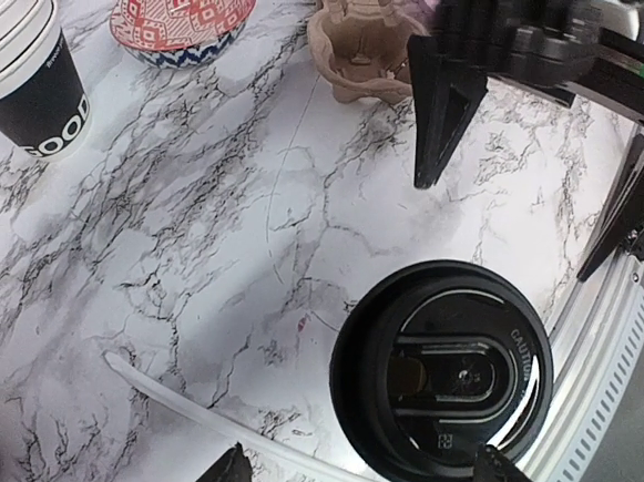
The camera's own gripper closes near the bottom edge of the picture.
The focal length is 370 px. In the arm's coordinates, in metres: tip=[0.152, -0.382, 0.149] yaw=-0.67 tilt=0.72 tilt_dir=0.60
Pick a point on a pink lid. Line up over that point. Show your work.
Pink lid: at (143, 24)
Where the gripper would land: (307, 412)
Offset right in the picture ~ -0.158 m
Offset up in the picture ~ 0.296 m
Picture right, in the arm's axes = (cos(yaw), sin(yaw)) = (cos(-0.67), sin(-0.67)) = (0.784, -0.621)
Picture up, in the arm's axes = (-sin(yaw), cos(yaw)) = (0.621, 0.784)
Move = offset right * picture right + offset up * picture up = -0.158 * (0.784, -0.621) + 0.296 * (0.621, 0.784) = (0.060, 0.330) m
Target = tip + move = (0.152, -0.382) + (0.060, 0.330) = (0.212, -0.052) m
Length of the move = sqrt(0.060**2 + 0.330**2) = 0.335 m
Lined up already (within 0.02 m)? 0.335 >= 0.02, so no
